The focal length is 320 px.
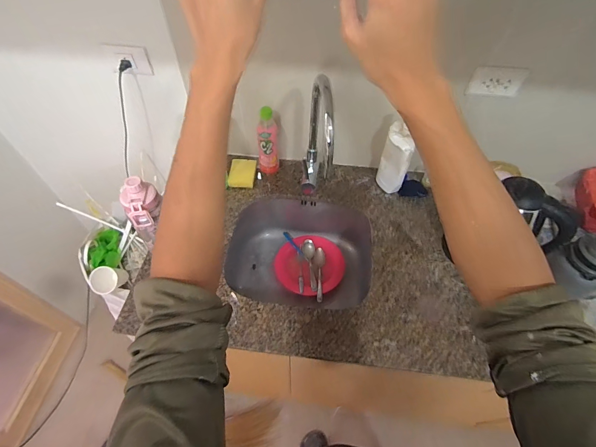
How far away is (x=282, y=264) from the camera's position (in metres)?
1.039

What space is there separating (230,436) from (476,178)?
4.543ft

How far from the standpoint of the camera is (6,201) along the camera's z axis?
1.190 meters

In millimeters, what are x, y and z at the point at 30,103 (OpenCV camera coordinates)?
(-968, -433, 1155)

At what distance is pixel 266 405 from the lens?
54.03 inches

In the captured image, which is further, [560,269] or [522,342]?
[560,269]

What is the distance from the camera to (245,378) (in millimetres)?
1494

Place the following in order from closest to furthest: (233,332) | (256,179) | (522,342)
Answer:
(522,342), (233,332), (256,179)

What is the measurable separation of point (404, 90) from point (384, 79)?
0.022 meters

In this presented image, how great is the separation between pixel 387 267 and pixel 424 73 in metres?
0.588

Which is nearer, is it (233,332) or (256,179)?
(233,332)

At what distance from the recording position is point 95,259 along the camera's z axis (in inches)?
37.43

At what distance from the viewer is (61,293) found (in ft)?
4.761

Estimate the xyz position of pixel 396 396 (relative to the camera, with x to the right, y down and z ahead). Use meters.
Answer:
(0.367, 0.641, 1.185)

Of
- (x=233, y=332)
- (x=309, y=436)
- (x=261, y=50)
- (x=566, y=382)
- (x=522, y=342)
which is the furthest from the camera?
(x=309, y=436)

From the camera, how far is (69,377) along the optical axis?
147.0 cm

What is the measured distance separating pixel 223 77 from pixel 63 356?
5.643 ft

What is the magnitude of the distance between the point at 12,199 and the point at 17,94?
38.7 cm

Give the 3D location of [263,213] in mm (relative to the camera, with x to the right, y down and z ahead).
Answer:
(-118, -33, 1090)

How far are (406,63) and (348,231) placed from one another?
2.560 feet

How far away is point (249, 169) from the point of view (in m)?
0.985

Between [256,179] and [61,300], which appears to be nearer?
[256,179]

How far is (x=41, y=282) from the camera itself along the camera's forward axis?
4.476ft
